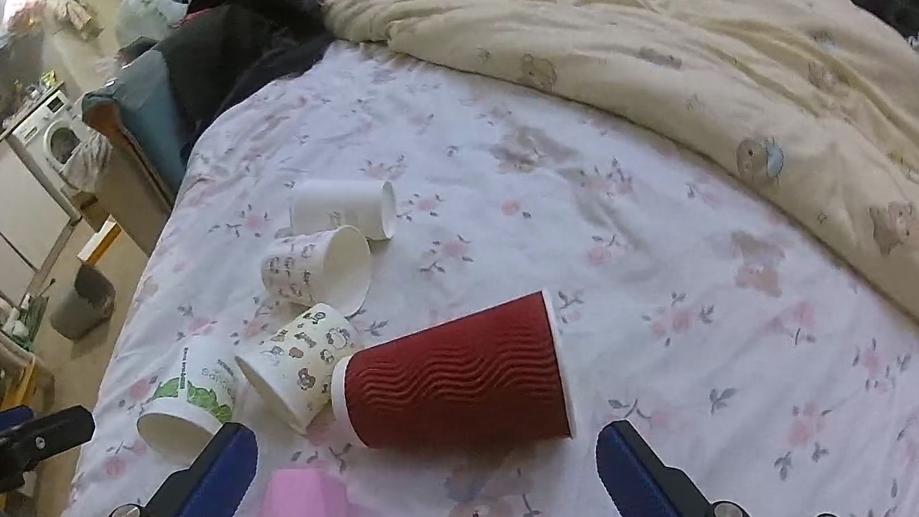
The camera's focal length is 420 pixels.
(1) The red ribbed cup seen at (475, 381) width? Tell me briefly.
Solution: About 6.8 cm, judging by the image.
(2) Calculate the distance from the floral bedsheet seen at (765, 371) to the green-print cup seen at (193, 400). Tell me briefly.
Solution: It's about 38.2 cm.
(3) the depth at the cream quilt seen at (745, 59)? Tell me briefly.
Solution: Estimated at 34.6 cm.
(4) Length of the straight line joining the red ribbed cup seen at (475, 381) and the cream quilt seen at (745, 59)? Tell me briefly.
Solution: Roughly 53.4 cm in a straight line.
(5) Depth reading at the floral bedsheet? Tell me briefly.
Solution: Roughly 21.1 cm.
